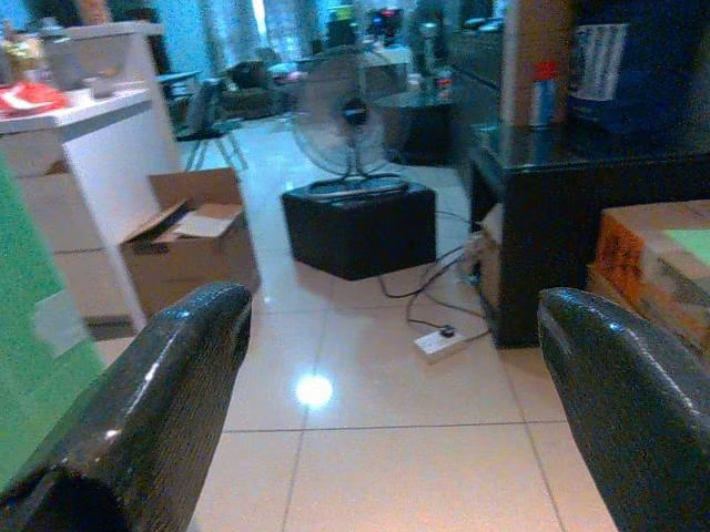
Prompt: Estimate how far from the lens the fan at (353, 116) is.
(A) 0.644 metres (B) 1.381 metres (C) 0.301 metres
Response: (B)

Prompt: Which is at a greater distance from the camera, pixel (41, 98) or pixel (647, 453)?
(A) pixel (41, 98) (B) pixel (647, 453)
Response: (A)

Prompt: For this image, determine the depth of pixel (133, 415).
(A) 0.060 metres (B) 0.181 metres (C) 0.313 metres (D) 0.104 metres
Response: (A)

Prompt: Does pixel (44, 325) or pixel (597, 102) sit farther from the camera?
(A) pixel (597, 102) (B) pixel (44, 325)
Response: (A)

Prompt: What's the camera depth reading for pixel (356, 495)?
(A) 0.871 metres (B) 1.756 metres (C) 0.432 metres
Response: (A)

